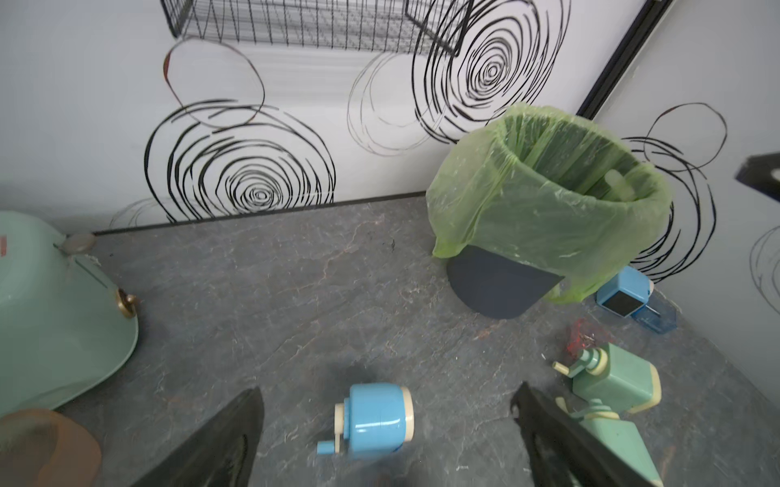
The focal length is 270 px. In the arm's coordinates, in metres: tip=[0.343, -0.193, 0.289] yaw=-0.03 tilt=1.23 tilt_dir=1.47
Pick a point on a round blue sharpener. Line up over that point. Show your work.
Round blue sharpener: pixel (373, 416)
Spot straight below the gripper: (343, 480)
Error right in the picture: about 0.021 m
Error up in the picture: about 0.040 m
Picture right, in the arm's axes = (cos(yaw), sin(yaw)) = (cos(-0.03), sin(-0.03)) = (1.000, -0.030)
Picture up, in the arm's axes = (-sin(yaw), cos(yaw)) = (0.030, 1.000)
Move = error right * picture right + error up * picture up = 0.021 * (1.000, -0.030) + 0.040 * (0.030, 1.000) = (0.022, 0.039) m
Goal = tip + move = (0.343, -0.193) + (0.022, 0.039) = (0.365, -0.154) m
Distance to move = sqrt(0.022^2 + 0.039^2) = 0.045 m
Lined up before moving (within 0.02 m)? 0.045 >= 0.02, so no
